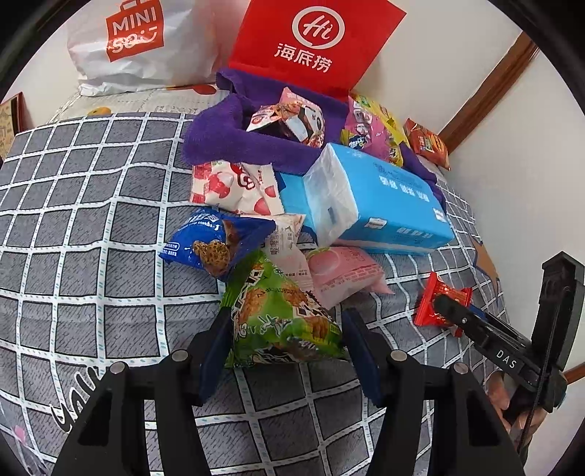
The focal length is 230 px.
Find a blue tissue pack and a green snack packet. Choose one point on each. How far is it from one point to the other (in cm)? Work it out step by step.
Blue tissue pack: pixel (360, 200), depth: about 15.4 cm
Green snack packet: pixel (281, 324), depth: about 9.6 cm
Difference across the image: about 8.9 cm
Depth difference = 15.4 - 9.6 = 5.8 cm
Straight-line distance = sqrt(difference across the image^2 + depth difference^2) = sqrt(8.9^2 + 5.8^2) = 10.6 cm
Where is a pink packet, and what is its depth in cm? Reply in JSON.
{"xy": [342, 271], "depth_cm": 16.1}
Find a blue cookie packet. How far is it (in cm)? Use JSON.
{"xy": [212, 242], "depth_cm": 11.8}
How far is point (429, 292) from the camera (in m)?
0.19
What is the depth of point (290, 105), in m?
0.19
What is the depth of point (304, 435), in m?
0.11
